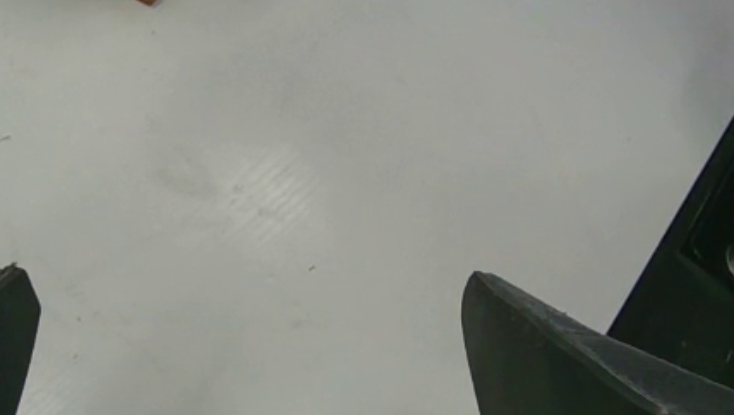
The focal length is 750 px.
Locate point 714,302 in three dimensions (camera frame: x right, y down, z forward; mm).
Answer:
(205, 57, 473)

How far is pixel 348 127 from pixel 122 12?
148mm

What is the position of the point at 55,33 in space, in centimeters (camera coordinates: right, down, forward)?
(-17.3, -9.7, 39.4)

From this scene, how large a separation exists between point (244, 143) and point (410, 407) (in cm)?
16.4

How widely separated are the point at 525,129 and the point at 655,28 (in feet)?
0.563

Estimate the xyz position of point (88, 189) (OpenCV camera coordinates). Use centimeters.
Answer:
(-14.1, -0.9, 36.1)

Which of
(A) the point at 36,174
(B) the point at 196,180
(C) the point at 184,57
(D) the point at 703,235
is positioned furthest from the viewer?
(D) the point at 703,235

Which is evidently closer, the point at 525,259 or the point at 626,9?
the point at 525,259

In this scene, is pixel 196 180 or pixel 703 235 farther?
pixel 703 235

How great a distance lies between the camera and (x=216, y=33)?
43.3 cm

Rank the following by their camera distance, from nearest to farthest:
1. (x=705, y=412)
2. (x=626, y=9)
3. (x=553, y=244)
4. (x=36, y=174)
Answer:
1. (x=705, y=412)
2. (x=36, y=174)
3. (x=553, y=244)
4. (x=626, y=9)

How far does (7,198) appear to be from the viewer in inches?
13.50

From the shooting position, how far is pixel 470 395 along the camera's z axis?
0.390 meters

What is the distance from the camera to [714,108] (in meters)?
0.564

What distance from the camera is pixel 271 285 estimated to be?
1.232 feet

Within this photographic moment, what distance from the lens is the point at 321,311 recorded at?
379 millimetres

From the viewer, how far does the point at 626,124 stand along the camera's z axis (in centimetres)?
52.4

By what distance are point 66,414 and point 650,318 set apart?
0.326 meters

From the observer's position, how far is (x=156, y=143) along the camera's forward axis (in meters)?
0.386

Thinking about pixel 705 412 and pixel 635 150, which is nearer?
pixel 705 412

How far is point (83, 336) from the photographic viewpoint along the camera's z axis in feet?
1.077

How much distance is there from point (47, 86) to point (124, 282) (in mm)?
118

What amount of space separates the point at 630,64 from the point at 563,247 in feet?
0.571
